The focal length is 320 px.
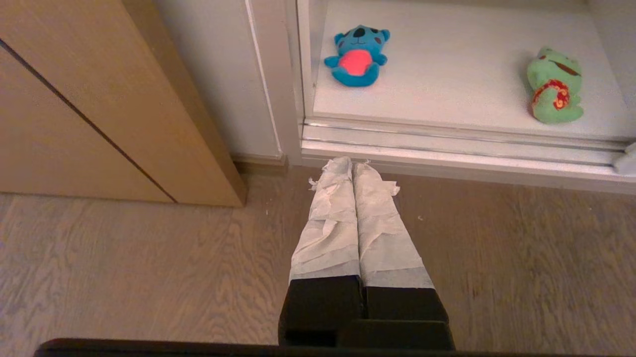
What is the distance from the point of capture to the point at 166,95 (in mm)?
388

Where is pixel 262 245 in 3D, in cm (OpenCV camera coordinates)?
(-12.3, 13.8, 70.7)

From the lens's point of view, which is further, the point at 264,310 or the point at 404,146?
the point at 404,146

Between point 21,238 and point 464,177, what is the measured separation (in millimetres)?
1019

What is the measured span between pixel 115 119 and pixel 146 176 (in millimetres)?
185

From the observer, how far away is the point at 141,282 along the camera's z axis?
2.205 ft

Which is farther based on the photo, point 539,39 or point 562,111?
point 539,39

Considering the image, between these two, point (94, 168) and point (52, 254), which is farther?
point (52, 254)

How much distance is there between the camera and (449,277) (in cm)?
67.8

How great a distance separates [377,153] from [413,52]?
0.315 m

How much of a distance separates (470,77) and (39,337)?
1.094 meters

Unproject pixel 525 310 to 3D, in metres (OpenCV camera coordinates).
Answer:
(0.423, 0.261, 0.652)

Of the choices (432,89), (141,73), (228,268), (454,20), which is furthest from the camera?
(454,20)

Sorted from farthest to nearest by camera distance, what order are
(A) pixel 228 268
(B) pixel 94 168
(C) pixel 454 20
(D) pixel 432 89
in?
(C) pixel 454 20, (D) pixel 432 89, (A) pixel 228 268, (B) pixel 94 168

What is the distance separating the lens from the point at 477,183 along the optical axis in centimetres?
77.0

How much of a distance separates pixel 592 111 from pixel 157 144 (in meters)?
0.943

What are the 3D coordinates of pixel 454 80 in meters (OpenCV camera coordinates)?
(0.338, -0.256, 0.799)

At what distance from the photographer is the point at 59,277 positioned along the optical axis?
2.216ft

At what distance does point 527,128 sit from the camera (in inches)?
29.20

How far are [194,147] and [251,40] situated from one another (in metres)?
0.179

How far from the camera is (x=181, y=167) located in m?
0.561

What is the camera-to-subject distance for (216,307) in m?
0.652

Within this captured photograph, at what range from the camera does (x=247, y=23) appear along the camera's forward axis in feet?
1.384
